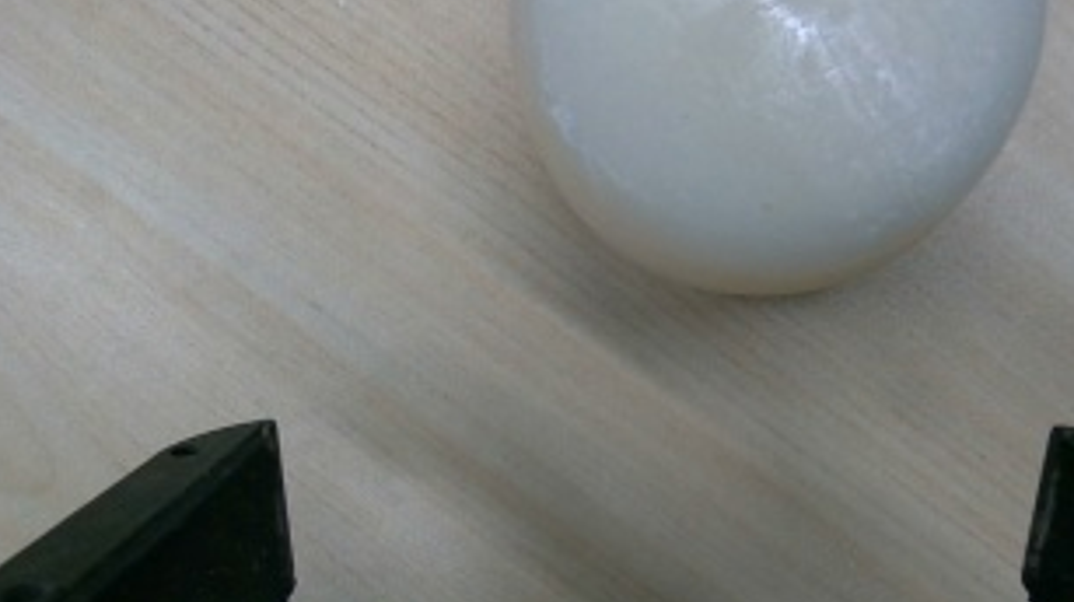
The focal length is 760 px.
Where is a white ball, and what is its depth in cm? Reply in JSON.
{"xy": [774, 117], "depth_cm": 8.5}
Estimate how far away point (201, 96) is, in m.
0.12
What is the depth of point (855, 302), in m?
0.13
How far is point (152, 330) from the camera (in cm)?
12.9
